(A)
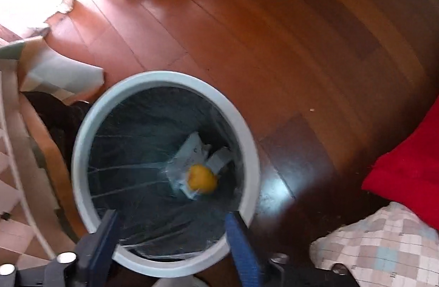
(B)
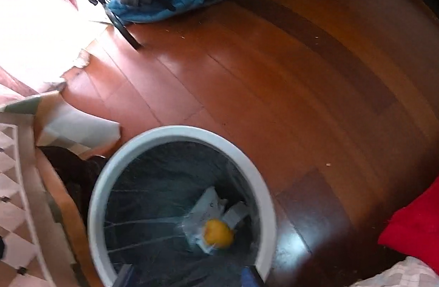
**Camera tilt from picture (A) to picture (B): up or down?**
up

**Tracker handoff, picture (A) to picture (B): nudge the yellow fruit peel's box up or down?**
down

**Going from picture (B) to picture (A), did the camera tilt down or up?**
down

